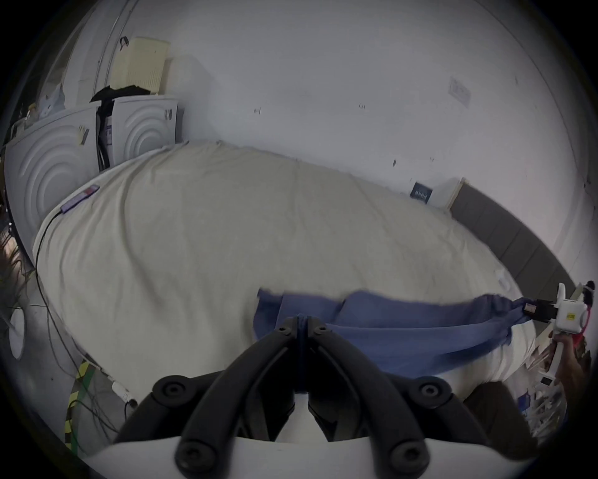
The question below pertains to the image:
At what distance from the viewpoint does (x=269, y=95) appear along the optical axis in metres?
0.895

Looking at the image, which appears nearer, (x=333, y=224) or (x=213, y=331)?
(x=213, y=331)

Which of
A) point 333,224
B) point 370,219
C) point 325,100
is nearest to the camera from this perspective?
point 333,224

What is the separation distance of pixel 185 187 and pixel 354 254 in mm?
462

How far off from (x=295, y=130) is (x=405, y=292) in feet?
3.659

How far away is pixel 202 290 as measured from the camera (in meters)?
0.211

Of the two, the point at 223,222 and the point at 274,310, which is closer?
the point at 274,310

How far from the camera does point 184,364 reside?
132 mm

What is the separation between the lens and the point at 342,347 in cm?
7.1

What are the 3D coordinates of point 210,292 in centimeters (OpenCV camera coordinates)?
(-11.9, 7.0, 21.3)

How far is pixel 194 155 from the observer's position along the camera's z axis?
641 mm

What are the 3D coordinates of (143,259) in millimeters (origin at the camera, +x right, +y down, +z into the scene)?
(-249, 31, 210)

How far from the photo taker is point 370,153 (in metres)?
1.040

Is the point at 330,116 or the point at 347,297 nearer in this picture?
the point at 347,297

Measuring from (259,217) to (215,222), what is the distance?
9.7 centimetres

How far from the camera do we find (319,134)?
1.017 metres

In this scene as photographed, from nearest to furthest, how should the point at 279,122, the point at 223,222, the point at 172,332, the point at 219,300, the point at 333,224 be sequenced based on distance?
1. the point at 172,332
2. the point at 219,300
3. the point at 223,222
4. the point at 333,224
5. the point at 279,122

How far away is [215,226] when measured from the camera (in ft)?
1.046

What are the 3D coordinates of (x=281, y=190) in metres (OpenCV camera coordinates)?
(-0.054, -0.150, 0.519)

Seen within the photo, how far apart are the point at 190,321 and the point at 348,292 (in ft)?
0.767

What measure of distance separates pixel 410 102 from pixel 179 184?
4.472 ft

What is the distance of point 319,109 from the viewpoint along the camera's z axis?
3.028 feet

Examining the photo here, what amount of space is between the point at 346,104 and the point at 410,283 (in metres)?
1.099
